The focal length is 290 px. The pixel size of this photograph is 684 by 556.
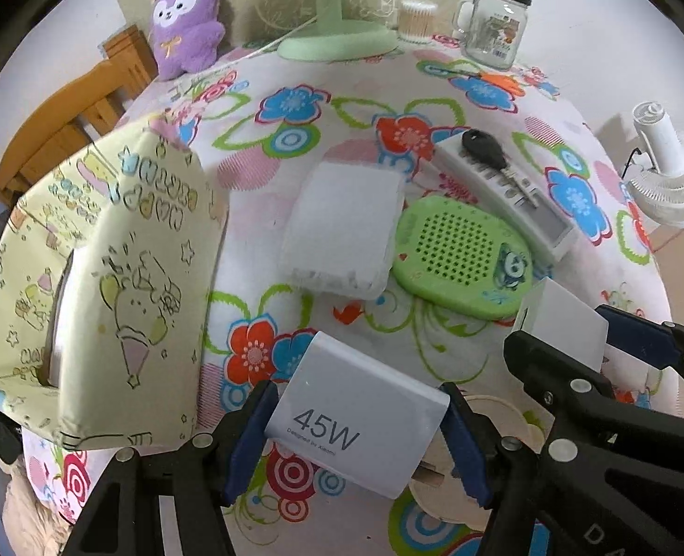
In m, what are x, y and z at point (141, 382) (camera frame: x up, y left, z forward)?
(-0.041, 0.086, 0.093)

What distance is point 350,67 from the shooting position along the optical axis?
0.917ft

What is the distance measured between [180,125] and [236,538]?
384 mm

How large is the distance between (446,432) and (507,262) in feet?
0.375

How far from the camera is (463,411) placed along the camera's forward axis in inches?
3.33

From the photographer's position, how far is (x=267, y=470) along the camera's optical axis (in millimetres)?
126

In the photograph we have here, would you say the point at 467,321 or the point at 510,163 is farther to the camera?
the point at 510,163

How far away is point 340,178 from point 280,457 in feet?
0.526

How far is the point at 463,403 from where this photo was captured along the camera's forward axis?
89 millimetres

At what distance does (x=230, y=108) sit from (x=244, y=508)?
35.3 centimetres

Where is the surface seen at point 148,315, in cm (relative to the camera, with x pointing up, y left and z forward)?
(-1.4, 8.5, 10.4)

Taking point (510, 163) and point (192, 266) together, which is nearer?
point (192, 266)

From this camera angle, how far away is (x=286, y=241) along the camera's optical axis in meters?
0.148

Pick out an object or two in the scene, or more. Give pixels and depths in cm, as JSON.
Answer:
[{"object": "plain charger", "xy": [561, 320], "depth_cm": 9.6}, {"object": "flowered tablecloth", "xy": [352, 101], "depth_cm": 24.4}, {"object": "yellow gift bag", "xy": [119, 273], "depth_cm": 8.6}]

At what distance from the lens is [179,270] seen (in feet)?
0.430

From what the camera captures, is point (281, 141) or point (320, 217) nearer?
point (320, 217)

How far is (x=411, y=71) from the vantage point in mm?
274

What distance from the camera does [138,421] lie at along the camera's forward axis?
86 millimetres
